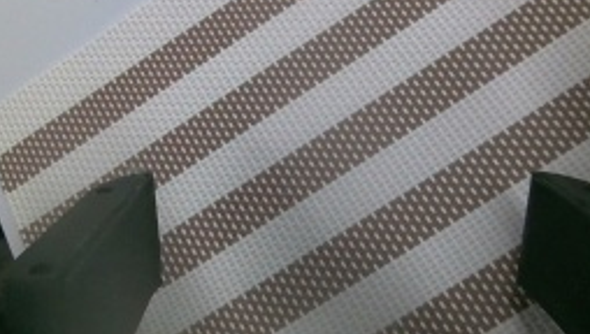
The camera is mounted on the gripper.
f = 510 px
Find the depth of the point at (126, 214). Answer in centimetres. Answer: about 8.2 centimetres
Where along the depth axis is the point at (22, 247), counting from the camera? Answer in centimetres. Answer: about 13.5 centimetres
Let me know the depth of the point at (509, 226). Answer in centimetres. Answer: about 11.0 centimetres
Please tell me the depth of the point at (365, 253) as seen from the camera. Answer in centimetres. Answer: about 11.5 centimetres
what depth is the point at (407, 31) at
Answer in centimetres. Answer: about 12.4 centimetres
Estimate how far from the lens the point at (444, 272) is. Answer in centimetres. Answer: about 11.1 centimetres
